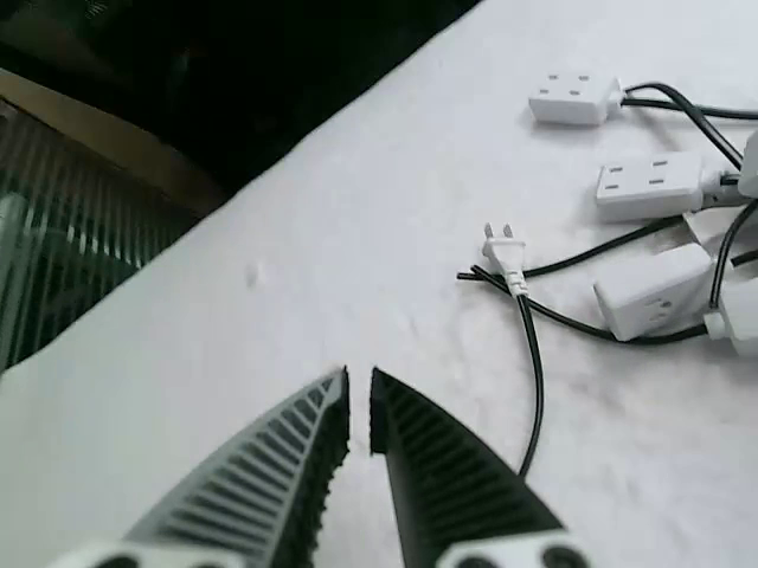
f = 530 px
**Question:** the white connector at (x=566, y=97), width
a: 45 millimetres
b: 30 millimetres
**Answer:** b

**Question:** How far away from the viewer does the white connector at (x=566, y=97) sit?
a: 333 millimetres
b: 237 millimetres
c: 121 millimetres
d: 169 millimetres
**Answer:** a

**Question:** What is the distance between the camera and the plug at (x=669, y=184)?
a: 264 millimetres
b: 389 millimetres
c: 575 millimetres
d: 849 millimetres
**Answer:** a

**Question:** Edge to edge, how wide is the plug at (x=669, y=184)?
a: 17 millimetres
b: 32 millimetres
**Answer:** b

